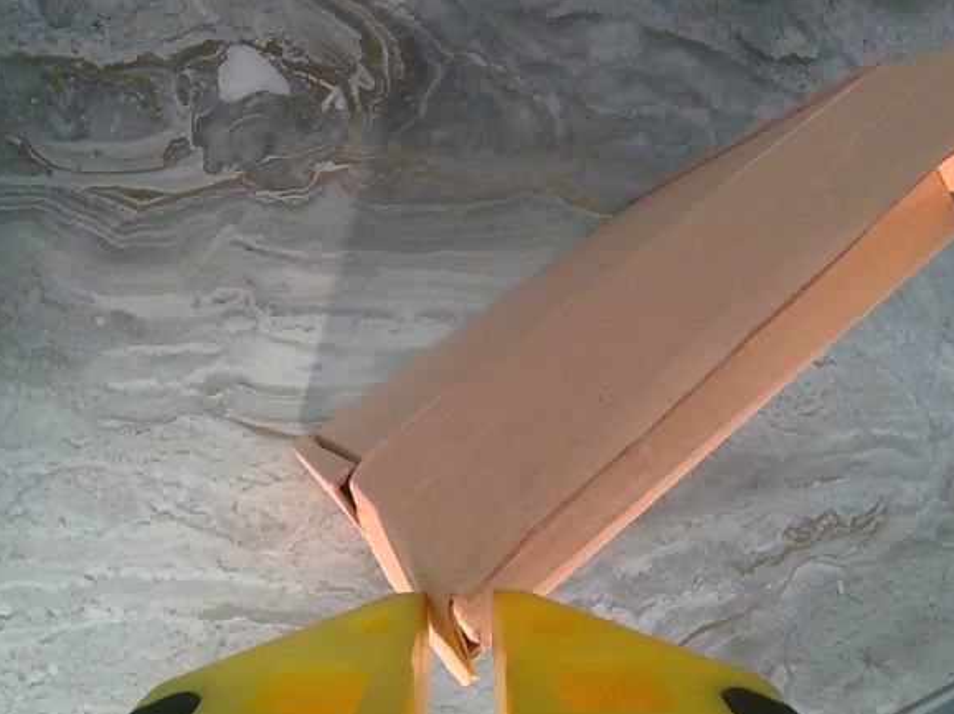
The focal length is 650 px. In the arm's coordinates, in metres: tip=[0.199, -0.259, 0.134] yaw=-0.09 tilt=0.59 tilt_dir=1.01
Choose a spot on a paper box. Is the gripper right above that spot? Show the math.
Paper box: pixel (494, 464)
Going straight down, the gripper lands at: (445, 614)
Offset right in the image ~ 0.011 m
Offset up in the image ~ 0.022 m
Image right, in the arm's axes = (cos(yaw), sin(yaw)) = (cos(-0.09), sin(-0.09)) = (0.996, -0.090)
Image up, in the arm's axes = (-sin(yaw), cos(yaw)) = (0.090, 0.996)
Move = offset right * image right + offset up * image up = 0.011 * (0.996, -0.090) + 0.022 * (0.090, 0.996) = (0.013, 0.021) m
Goal = tip + move = (0.199, -0.259) + (0.013, 0.021) = (0.212, -0.238) m
Distance to move = sqrt(0.013**2 + 0.021**2) = 0.025 m
Lined up (within 0.02 m)? 0.025 >= 0.02, so no
